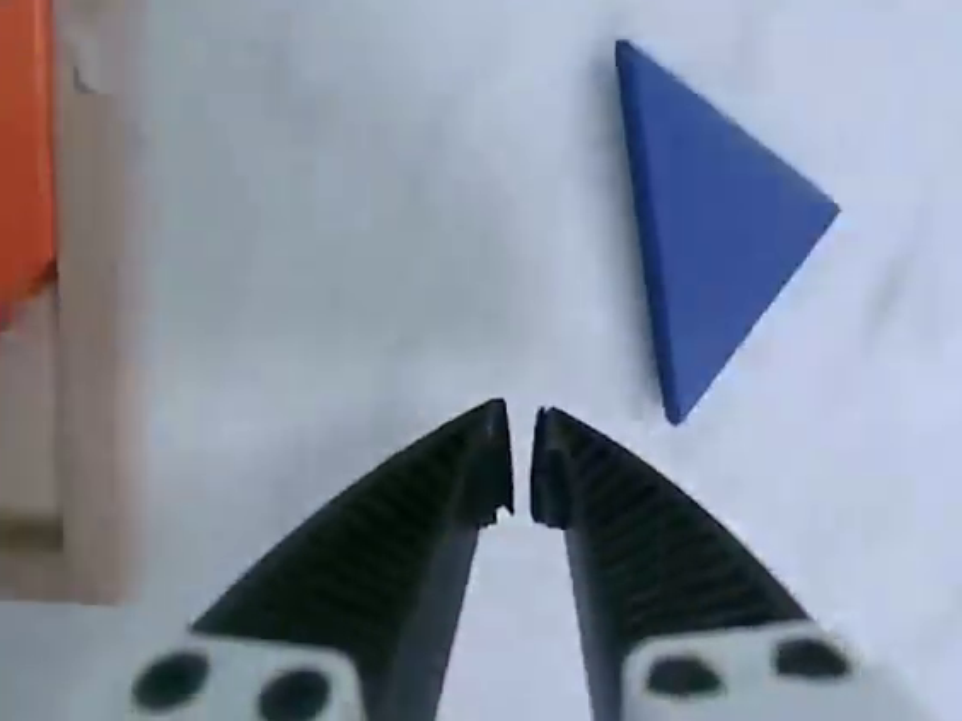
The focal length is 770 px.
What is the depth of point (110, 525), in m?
0.140
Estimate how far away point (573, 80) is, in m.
0.134
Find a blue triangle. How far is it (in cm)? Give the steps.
Position in the image: (729, 219)
Opposite edges: (640, 233), (836, 206)
Size in the image = √((836 − 640)² + (233 − 206)²) = 198 px
Actual size ≈ 3.4 cm
Depth = focal length × actual size ÷ size in the image = 770 × 3.4 ÷ 198 = 13.2 cm
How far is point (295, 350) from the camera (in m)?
0.141
